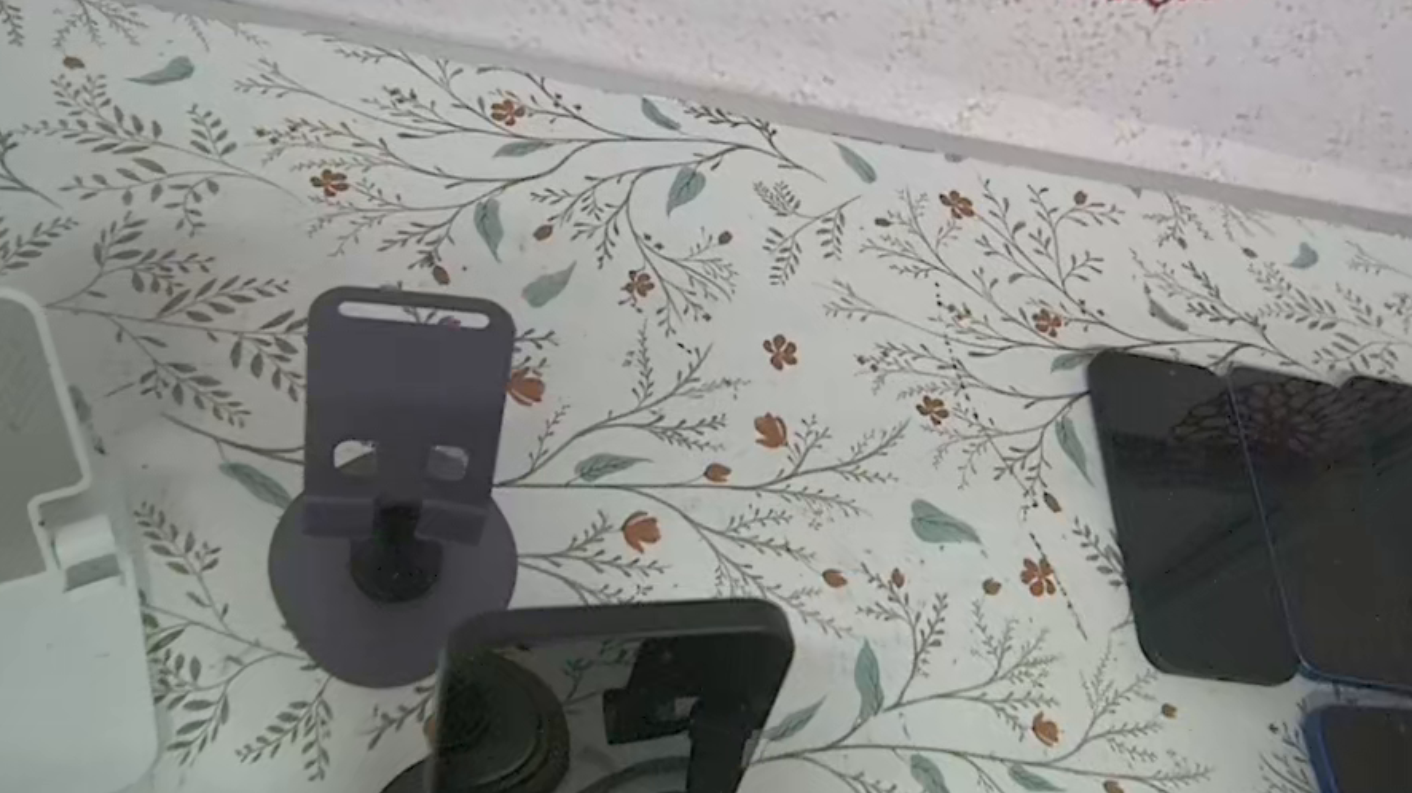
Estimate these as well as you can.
Looking at this photo, is the phone at (x=1192, y=540) or the grey stand at (x=396, y=553) farther from where the picture was taken? the phone
From the grey stand at (x=396, y=553), how far is the phone at (x=1192, y=540)? 33 centimeters
how long the phone at (x=1192, y=540) is? 14 centimeters
